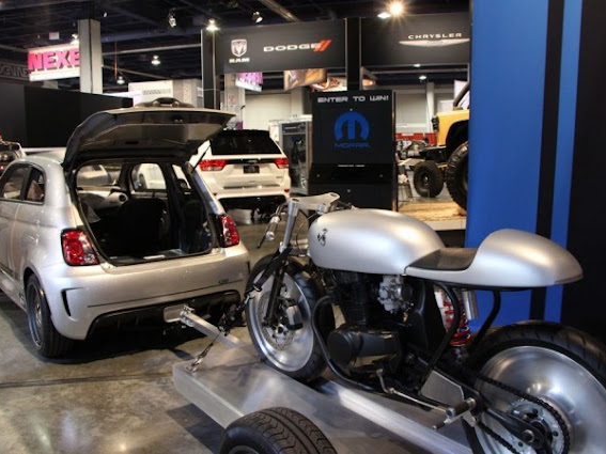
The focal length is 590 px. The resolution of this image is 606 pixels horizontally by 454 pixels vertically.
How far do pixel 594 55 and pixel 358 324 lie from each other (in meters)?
2.35

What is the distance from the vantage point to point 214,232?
4372 mm

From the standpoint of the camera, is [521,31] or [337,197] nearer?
[337,197]

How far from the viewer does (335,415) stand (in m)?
2.44

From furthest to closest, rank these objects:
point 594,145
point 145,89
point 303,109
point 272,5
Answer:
point 303,109 → point 145,89 → point 272,5 → point 594,145

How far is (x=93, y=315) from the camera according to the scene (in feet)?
12.1

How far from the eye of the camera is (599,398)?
6.20 feet

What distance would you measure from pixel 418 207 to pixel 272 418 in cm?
495

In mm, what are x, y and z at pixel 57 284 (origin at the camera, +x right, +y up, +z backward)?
(-1532, -360, -3665)

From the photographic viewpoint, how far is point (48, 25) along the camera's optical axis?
60.0 ft

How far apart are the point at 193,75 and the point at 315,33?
71.7 feet

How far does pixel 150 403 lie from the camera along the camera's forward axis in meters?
3.37

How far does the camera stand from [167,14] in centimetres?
1641

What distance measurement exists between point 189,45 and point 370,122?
16094 mm

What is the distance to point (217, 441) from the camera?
292cm

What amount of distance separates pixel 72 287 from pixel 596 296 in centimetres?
321

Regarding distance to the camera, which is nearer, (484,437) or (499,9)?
(484,437)

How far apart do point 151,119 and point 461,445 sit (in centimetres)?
247

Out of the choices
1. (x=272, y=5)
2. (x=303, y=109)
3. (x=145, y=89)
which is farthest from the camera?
(x=303, y=109)

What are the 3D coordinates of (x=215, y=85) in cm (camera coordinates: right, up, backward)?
(-147, 236, -992)

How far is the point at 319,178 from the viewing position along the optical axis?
5.94 meters

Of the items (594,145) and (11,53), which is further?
(11,53)

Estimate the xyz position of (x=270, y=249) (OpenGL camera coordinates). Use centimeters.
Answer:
(-43, -30, -791)
